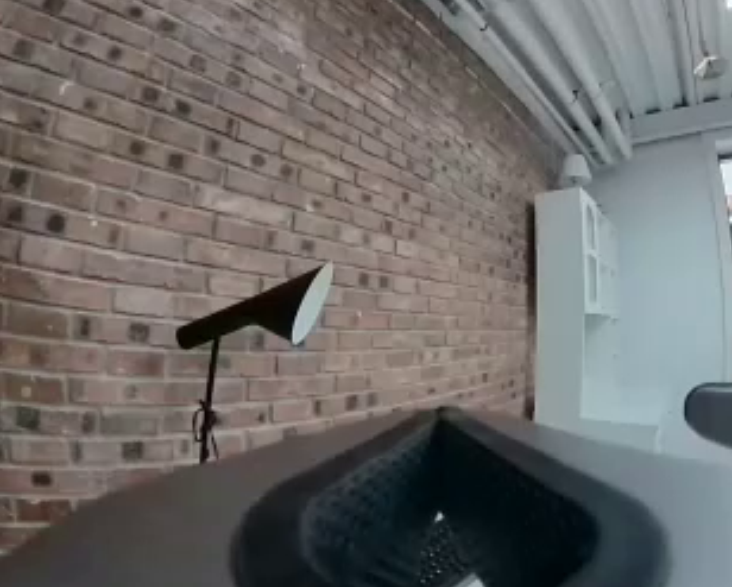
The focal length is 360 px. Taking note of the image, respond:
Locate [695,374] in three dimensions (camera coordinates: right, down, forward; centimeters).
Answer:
(225.2, 66.2, 189.2)

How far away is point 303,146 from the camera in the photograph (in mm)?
886

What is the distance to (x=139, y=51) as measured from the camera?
1.967ft

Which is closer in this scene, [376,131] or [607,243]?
[376,131]

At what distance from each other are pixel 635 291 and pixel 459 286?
1.841 metres

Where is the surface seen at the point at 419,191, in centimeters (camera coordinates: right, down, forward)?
(18.0, -35.2, 119.0)

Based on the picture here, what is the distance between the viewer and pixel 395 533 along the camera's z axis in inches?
3.57

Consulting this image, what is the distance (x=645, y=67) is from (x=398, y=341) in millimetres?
2442

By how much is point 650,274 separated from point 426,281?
208.8 cm

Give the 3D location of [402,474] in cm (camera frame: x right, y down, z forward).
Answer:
(0.9, 5.0, 9.5)

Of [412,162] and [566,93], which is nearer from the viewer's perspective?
[412,162]

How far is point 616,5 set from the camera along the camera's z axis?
4.094 feet

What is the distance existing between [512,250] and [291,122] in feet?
4.055

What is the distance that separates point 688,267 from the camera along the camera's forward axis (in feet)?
6.442

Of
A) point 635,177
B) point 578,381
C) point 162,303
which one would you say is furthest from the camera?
point 635,177

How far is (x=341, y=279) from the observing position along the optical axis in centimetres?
98.6

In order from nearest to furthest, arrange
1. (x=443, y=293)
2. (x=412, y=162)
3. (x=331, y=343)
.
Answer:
(x=331, y=343), (x=412, y=162), (x=443, y=293)

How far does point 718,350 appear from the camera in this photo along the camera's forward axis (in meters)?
1.789

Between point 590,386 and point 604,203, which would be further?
point 604,203

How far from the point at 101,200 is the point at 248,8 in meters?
0.591

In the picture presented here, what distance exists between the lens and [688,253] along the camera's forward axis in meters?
1.963

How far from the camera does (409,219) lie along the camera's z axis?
3.811 ft

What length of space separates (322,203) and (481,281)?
0.819 m
